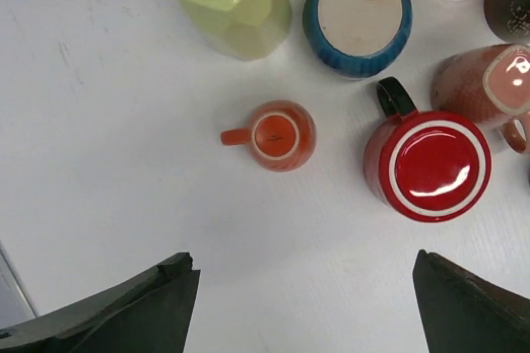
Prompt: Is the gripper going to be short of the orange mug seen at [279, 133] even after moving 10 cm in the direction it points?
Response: Yes.

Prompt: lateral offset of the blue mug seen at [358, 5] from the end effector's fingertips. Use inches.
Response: That's 1.4 in to the right.

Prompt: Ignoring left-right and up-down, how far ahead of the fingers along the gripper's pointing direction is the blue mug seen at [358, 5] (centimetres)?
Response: 21.8 cm from the fingertips.

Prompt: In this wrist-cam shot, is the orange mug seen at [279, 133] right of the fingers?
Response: No.

